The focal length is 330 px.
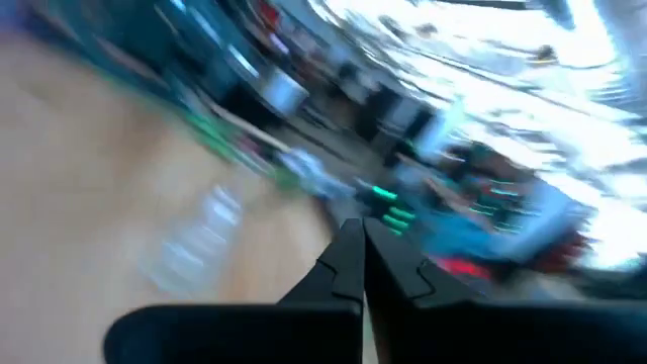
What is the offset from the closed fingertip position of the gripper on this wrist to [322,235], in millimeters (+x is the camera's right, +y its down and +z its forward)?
(-9, 83, 504)

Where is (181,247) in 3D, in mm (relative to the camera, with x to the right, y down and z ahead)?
(-157, 75, 367)

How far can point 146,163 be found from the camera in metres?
0.46

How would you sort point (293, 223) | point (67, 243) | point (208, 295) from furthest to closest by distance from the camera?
point (293, 223) → point (208, 295) → point (67, 243)

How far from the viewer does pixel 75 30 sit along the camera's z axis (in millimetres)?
594

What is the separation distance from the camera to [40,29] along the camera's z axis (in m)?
0.54

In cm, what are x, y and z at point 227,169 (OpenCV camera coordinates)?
(-17.4, -2.1, 60.8)

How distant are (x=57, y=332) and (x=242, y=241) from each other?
0.768ft

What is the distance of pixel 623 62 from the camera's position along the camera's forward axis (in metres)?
2.35

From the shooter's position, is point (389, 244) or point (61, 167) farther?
point (61, 167)

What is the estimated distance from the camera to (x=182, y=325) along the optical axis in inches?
1.32

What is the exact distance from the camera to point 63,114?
440mm

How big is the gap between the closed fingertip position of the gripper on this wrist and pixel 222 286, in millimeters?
290

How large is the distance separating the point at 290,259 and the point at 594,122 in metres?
2.93

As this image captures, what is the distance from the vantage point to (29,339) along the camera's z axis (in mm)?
214

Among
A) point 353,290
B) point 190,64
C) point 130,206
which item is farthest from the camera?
point 190,64

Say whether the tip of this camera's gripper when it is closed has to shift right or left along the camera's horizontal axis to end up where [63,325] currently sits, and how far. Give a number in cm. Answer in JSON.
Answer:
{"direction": "left", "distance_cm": 19.5}

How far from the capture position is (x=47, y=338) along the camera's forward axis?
0.22 m

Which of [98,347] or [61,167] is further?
[61,167]

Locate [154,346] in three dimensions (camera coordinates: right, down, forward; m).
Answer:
(-0.018, 0.017, 0.034)

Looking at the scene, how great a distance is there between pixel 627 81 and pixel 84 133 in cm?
325.1

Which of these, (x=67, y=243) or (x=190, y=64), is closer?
(x=67, y=243)

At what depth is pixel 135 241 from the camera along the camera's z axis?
1.100 ft

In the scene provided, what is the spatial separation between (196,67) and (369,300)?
729 millimetres

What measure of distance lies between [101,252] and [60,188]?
9.2 centimetres

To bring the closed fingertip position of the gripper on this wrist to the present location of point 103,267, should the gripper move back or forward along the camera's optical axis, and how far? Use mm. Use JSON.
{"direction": "forward", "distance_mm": 180}

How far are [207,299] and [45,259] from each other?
13.8 centimetres
